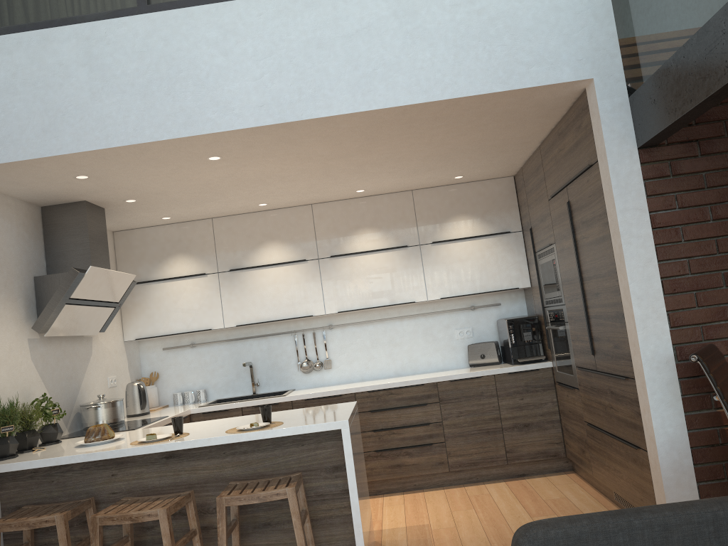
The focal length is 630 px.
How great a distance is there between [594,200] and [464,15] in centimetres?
121

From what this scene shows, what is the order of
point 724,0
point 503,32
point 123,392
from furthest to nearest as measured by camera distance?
point 123,392, point 503,32, point 724,0

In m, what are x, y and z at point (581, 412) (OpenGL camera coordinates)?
(1.47, -0.94, -4.26)

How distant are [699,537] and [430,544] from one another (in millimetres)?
2141

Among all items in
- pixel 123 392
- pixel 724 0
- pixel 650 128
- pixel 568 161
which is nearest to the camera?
pixel 724 0

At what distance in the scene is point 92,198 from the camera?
426 cm

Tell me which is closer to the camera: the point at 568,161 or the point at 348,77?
the point at 348,77

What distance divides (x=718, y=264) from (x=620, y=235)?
0.49 meters

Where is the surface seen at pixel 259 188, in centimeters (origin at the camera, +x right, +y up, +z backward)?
(-76, 61, -460)

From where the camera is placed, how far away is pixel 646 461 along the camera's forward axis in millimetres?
3216

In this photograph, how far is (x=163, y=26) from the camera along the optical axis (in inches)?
132

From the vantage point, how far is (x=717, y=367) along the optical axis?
2.82 metres

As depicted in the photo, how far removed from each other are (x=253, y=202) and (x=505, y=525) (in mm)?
2975

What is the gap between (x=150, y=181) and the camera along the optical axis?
13.3ft

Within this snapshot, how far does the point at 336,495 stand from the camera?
131 inches

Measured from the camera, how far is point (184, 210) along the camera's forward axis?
4982 mm

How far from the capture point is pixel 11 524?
302 centimetres

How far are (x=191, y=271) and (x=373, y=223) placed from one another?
1595 mm

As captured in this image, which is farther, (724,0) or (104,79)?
(104,79)

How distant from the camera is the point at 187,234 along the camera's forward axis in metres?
5.38

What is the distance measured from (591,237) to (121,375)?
381cm

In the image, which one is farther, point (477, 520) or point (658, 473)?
point (477, 520)

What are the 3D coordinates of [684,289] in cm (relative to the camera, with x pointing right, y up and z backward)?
(159, -8, -312)
